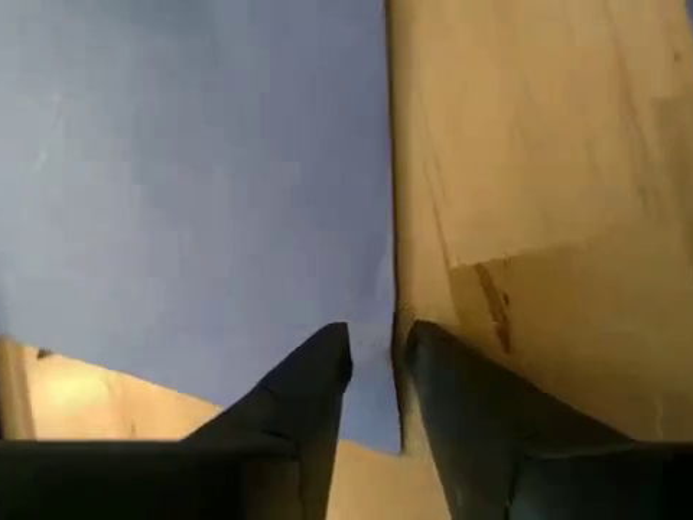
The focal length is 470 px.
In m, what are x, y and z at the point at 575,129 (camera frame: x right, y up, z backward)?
(0.040, 0.023, -0.083)

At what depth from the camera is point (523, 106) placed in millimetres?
87

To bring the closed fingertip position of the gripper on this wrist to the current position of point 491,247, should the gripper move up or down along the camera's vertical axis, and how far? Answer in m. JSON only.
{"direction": "up", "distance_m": 0.023}

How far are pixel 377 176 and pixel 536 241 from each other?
1.49 inches

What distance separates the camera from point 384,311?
11.1 centimetres

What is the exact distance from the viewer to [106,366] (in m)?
0.191

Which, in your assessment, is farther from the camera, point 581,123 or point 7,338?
point 7,338

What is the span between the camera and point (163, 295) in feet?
0.528

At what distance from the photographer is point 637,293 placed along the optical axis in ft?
0.265

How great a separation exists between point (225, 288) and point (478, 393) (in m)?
0.089

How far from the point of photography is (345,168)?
0.369 feet

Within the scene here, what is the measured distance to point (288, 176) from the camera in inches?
4.85

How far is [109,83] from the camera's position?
16.9cm

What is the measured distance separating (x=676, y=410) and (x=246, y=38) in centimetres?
12.8

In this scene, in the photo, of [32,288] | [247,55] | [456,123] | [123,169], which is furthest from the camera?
[32,288]

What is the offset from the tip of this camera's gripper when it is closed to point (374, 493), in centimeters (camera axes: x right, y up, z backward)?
(-0.2, -3.9, -0.8)

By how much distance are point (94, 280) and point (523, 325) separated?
16.8 cm

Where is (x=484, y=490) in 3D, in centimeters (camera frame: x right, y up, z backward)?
(2.2, -3.7, -7.4)

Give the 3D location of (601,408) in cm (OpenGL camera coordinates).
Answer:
(4.7, -2.7, -8.6)

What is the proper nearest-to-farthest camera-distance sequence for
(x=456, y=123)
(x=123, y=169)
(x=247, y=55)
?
(x=456, y=123) → (x=247, y=55) → (x=123, y=169)

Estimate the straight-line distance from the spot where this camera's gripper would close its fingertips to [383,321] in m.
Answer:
0.006

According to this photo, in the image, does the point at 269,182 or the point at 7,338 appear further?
the point at 7,338

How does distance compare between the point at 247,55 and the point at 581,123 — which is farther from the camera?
the point at 247,55

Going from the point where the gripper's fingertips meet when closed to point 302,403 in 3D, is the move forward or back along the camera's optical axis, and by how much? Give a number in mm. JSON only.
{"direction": "back", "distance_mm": 43}

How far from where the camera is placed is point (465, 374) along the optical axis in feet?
0.264
